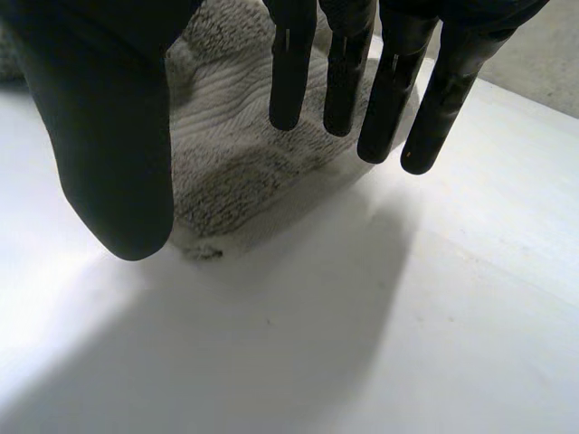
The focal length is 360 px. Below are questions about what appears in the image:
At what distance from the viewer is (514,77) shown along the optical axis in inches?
22.74

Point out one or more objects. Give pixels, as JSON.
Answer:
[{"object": "towel", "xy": [235, 153]}]

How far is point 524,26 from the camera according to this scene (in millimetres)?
544

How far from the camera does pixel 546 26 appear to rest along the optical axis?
0.532m

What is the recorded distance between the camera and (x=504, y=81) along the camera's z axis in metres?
0.587

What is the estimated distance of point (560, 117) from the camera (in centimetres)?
55.1

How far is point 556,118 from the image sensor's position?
0.539 meters

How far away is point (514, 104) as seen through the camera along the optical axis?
53.5cm

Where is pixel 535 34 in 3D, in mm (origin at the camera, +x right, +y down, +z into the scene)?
(382, -276, 542)

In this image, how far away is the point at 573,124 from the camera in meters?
0.541
